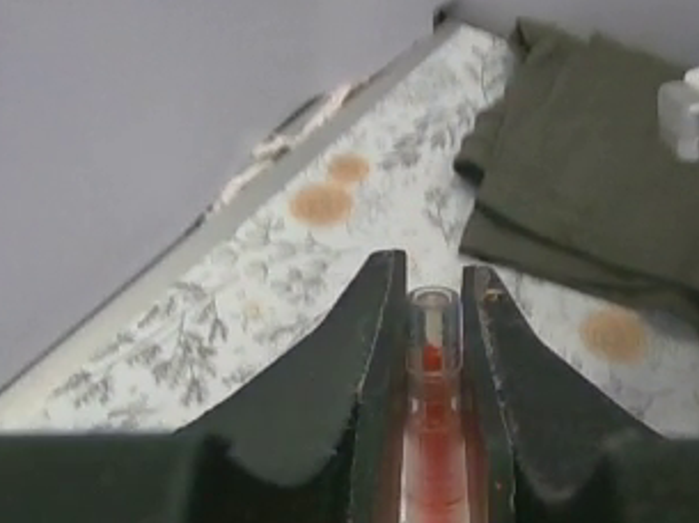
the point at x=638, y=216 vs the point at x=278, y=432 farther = point at x=638, y=216
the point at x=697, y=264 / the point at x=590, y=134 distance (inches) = 4.8
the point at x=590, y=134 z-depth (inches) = 23.1
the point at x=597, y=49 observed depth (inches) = 26.5
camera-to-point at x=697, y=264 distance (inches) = 20.2
